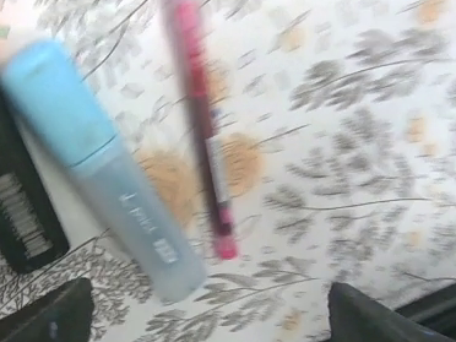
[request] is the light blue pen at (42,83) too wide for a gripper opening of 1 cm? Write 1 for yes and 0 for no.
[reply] 1
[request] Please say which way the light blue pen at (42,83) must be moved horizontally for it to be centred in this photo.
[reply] right
